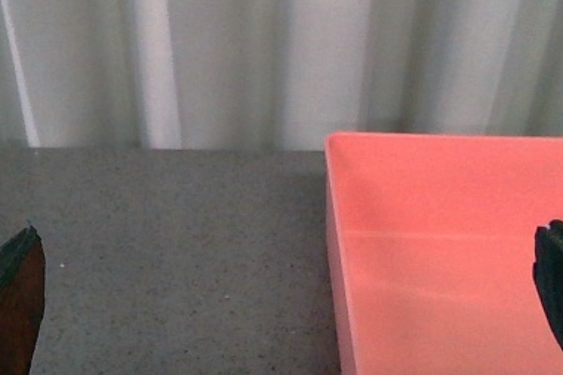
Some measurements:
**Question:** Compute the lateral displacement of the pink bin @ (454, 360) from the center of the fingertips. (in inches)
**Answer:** right by 6.0

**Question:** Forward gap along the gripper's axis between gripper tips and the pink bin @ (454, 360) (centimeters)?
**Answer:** 19.8

